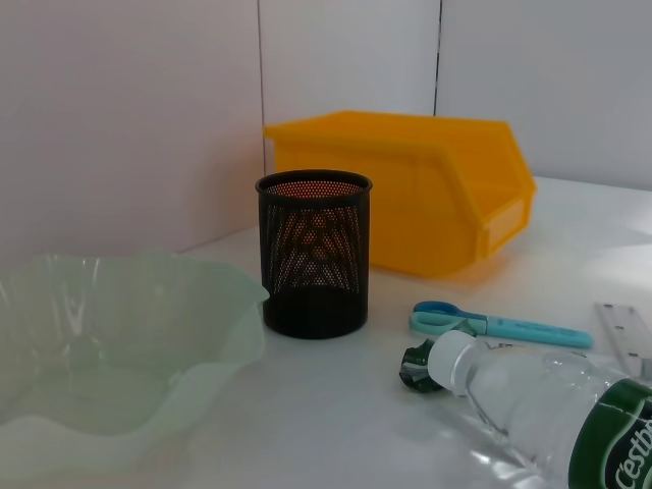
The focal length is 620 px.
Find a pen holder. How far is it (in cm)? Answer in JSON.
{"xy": [313, 256], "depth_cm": 41.0}
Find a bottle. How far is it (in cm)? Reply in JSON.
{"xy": [550, 409], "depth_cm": 26.8}
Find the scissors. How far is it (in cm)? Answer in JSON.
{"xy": [499, 326], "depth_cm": 43.1}
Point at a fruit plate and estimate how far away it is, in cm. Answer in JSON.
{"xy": [205, 347], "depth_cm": 41.6}
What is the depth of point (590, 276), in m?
0.539
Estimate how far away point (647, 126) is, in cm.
81.4
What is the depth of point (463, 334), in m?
0.337
